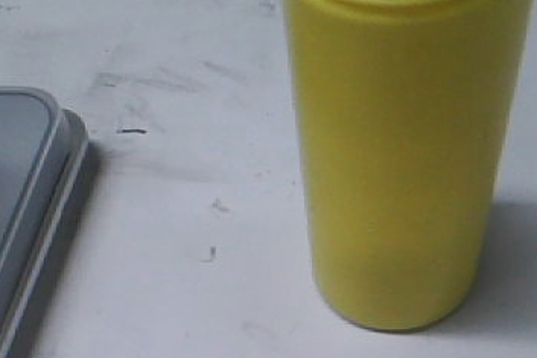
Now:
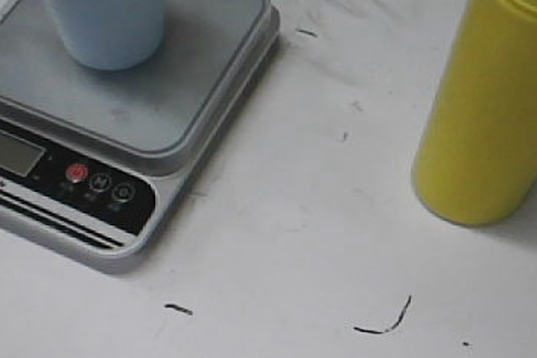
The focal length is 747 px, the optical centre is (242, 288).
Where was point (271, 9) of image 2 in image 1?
[66, 117]
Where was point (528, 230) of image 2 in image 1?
[499, 311]
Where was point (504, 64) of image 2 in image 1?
[367, 107]
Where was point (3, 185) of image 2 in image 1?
out of view
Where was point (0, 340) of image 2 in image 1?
out of view
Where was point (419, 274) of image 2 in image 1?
out of view
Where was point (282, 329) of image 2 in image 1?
out of view
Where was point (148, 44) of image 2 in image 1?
out of view
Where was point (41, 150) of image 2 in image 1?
out of view
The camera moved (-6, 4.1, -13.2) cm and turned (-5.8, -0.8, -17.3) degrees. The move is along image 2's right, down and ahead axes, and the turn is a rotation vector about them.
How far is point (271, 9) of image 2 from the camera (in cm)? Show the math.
Match in image 1: (66, 117)
Lens distortion: small
With the camera's turn undone = (66, 117) rotated by (5.8, 0.8, 17.3) degrees = (143, -8)
Parallax in x = 143 - 271 = -128 px
Pixels from centre = 143 - 242 = -99 px
Depth = (focal length * move right - pixels from centre * move ahead) / parallax = (747 * (-6) - (-99) * (-13.2)) / (-128) = (-4482 - 1306.8) / (-128) = -5788.8 / (-128) = 45.2 cm
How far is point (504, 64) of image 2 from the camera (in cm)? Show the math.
Match in image 1: (367, 107)
Lens distortion: small
With the camera's turn undone = (367, 107) rotated by (5.8, 0.8, 17.3) degrees = (442, 74)
Parallax in x = 442 - 504 = -62 px
Pixels from centre = 442 - 242 = 200 px
Depth = (focal length * move right - pixels from centre * move ahead) / parallax = (747 * (-6) - 200 * (-13.2)) / (-62) = (-4482 - (-2640)) / (-62) = -1842 / (-62) = 29.7 cm
